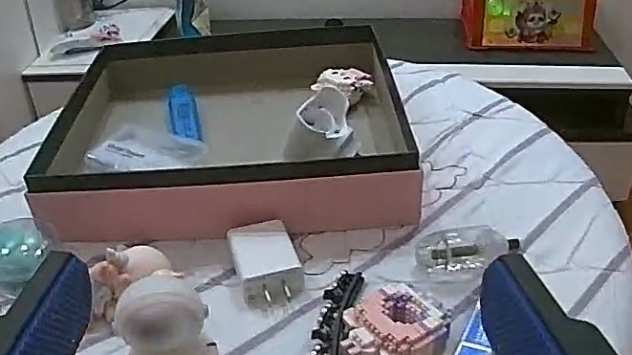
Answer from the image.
Input: If a caption for this image read 'the white figurine is on the right, the white charger is on the left', would the caption contain an error?
Output: yes
Input: Which direction, as seen by the camera, would carry the white figurine toward the white charger rather than away from it: right or left?
Output: right
